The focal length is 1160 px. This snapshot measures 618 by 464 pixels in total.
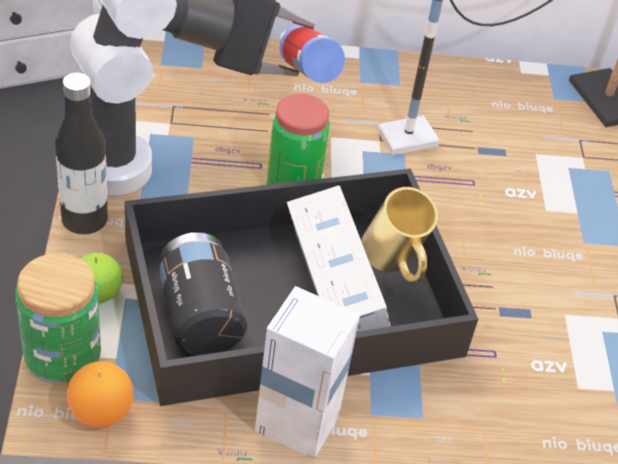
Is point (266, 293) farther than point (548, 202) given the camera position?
No

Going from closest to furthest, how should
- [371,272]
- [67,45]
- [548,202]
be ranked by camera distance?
1. [371,272]
2. [548,202]
3. [67,45]

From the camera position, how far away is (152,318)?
4.374 feet

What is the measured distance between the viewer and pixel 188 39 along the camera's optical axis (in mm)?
1531

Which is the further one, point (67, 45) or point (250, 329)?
point (67, 45)

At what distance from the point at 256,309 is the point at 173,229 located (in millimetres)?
157

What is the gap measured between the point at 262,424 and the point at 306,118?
406 mm

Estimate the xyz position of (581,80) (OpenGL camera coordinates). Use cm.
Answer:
(42.6, 23.7, -181.1)

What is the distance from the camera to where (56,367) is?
1323mm

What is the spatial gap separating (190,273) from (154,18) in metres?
0.306

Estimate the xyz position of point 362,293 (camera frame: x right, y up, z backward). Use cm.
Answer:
(6.4, -7.2, -137.6)

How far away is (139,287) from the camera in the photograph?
1.407m

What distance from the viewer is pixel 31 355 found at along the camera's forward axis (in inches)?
52.04

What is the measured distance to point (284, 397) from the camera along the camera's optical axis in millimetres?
1259

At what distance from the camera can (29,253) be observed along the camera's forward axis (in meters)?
2.516

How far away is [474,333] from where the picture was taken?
146.2cm

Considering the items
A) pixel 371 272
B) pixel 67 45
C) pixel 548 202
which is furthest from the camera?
pixel 67 45

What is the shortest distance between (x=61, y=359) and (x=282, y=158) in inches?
15.74

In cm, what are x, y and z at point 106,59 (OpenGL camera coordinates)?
(-24.3, 20.7, -139.9)

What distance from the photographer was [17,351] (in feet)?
7.674

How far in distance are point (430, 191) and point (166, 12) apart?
18.28 inches

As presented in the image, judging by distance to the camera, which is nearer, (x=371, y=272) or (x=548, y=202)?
(x=371, y=272)

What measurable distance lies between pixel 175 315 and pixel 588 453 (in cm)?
50.9
